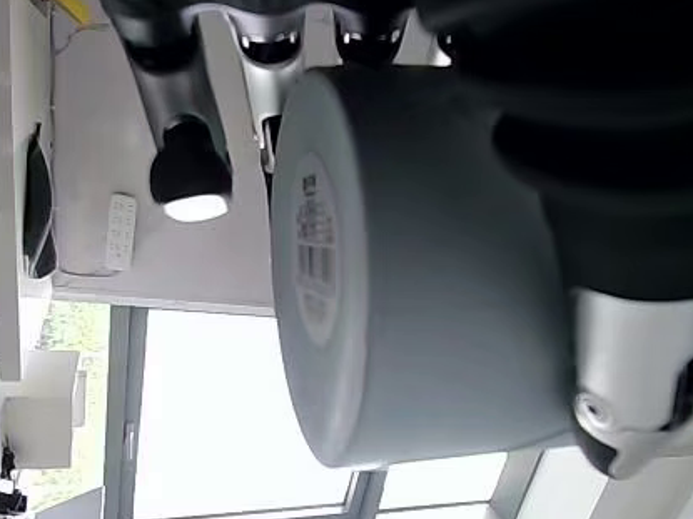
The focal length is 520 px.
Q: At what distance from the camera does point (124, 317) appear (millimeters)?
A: 1832 millimeters
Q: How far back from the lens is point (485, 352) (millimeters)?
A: 78 millimeters
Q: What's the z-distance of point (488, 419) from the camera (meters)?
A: 0.083 meters
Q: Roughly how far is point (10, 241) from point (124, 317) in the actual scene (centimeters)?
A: 96.2 centimeters
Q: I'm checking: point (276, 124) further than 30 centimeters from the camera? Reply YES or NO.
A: NO
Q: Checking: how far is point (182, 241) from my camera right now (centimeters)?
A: 154.8 centimeters
